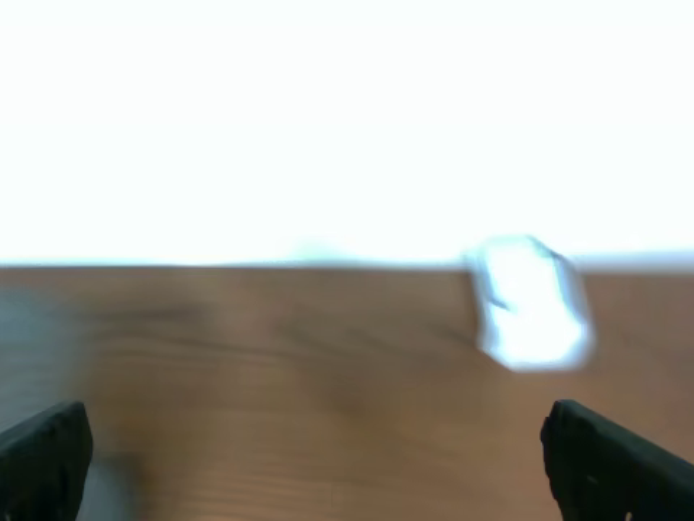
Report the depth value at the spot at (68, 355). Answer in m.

Approximately 0.562 metres.

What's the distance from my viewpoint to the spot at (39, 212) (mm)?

Approximately 599 millimetres.

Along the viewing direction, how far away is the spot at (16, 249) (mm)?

Approximately 650 millimetres.

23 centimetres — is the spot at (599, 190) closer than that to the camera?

No.

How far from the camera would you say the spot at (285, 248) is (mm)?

Approximately 634 millimetres.

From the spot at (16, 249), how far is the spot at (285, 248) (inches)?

Approximately 15.8 inches.

